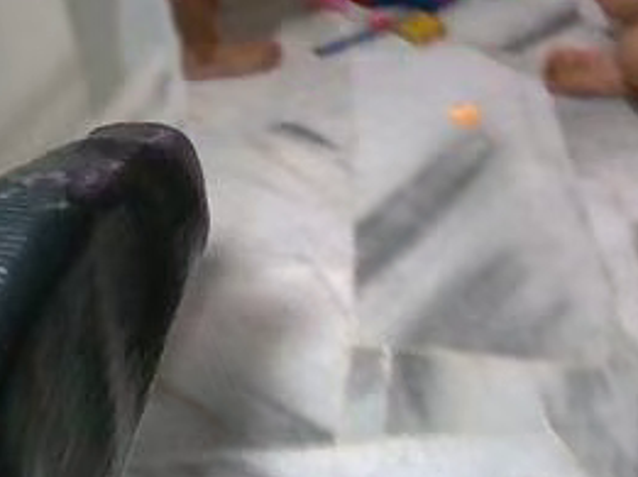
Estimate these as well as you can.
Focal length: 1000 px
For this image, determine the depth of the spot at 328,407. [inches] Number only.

45

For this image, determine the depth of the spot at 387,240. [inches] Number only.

53

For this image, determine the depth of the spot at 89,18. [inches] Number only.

38

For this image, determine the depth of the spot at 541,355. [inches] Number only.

46

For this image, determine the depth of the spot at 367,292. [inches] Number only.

50

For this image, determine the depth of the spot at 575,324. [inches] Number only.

48

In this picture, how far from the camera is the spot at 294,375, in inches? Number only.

47

